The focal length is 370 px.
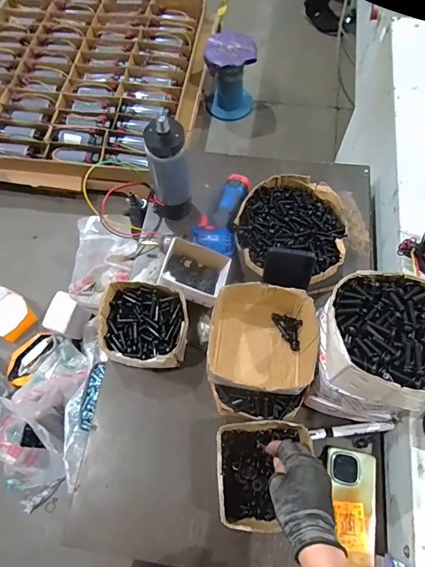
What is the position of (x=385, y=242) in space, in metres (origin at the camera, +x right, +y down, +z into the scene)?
(0.357, -0.085, 0.769)

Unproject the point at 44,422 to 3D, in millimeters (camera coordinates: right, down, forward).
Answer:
(-518, 429, 1154)

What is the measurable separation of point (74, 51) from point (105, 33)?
17.1 centimetres

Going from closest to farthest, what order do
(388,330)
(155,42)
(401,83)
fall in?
(388,330)
(401,83)
(155,42)

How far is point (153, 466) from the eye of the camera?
62.0 centimetres

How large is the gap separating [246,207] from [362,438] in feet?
1.499

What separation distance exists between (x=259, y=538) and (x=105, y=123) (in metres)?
1.530

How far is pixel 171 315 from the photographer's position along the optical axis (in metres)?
0.666

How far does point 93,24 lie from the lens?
5.928 feet

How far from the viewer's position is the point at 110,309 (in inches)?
26.47

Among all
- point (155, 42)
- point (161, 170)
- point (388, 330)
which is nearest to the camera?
point (388, 330)

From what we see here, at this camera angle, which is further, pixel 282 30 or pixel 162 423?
pixel 282 30

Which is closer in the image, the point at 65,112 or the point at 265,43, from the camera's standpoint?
the point at 65,112

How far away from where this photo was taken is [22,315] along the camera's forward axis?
1.429 metres

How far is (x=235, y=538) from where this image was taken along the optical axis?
1.839ft

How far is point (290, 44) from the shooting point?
201.5 cm

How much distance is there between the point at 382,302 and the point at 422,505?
0.305 metres

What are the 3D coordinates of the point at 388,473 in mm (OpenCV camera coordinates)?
(287, 309, 607)

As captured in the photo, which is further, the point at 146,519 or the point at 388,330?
the point at 146,519

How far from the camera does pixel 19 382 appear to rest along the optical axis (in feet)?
4.155

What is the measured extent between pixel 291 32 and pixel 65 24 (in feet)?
3.833

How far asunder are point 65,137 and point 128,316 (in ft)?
3.817

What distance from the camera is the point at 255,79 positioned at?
2010mm
